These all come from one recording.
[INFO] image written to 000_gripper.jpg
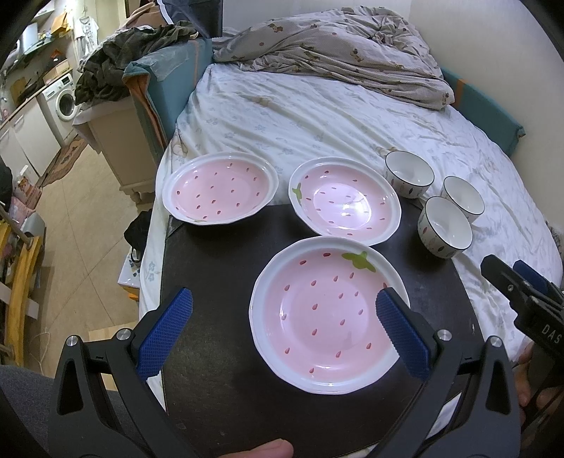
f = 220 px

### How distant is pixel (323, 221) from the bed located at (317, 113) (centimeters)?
38.1

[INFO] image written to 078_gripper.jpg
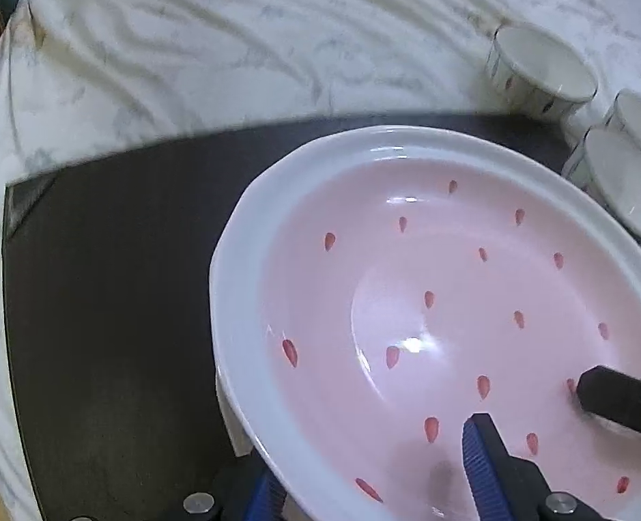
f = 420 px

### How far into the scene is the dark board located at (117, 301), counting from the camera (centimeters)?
22.4

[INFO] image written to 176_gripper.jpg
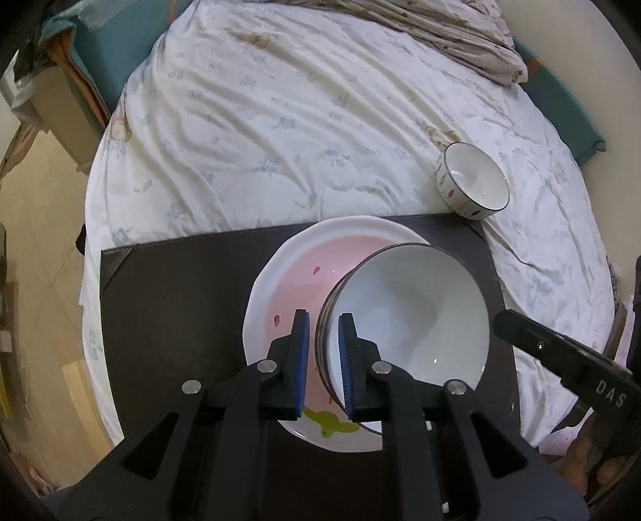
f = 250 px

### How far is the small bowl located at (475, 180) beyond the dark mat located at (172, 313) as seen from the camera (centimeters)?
13.1

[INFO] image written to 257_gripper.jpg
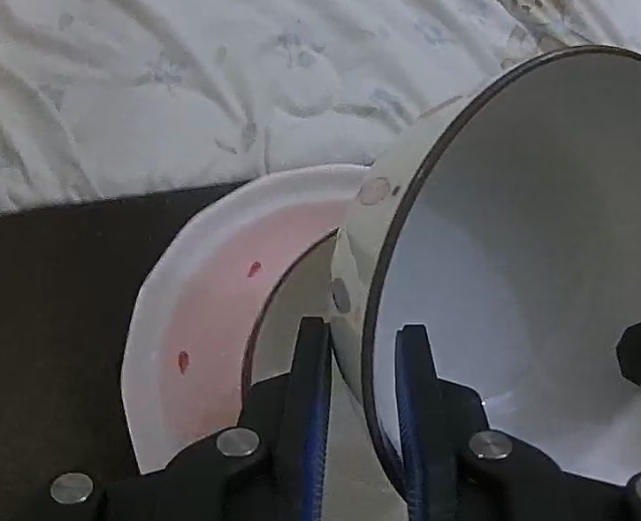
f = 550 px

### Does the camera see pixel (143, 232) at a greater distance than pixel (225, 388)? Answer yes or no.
Yes.

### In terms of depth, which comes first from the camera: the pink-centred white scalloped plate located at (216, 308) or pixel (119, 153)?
pink-centred white scalloped plate located at (216, 308)

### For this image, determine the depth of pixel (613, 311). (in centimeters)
14.8

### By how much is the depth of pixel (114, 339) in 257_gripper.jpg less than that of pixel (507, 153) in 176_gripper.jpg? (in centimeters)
12.5

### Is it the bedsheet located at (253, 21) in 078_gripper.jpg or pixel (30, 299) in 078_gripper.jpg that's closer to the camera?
pixel (30, 299) in 078_gripper.jpg

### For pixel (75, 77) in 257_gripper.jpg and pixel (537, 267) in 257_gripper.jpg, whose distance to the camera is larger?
pixel (75, 77) in 257_gripper.jpg

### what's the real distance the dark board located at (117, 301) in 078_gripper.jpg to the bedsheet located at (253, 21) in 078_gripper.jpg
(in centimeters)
27.3

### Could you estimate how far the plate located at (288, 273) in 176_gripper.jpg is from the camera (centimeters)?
19.1

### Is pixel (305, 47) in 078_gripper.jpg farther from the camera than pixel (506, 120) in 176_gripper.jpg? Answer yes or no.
No.

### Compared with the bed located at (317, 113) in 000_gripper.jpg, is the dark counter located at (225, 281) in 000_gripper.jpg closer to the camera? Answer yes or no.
Yes.

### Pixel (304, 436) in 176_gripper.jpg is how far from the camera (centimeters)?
14.5

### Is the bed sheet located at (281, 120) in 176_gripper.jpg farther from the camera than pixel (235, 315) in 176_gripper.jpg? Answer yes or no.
Yes.

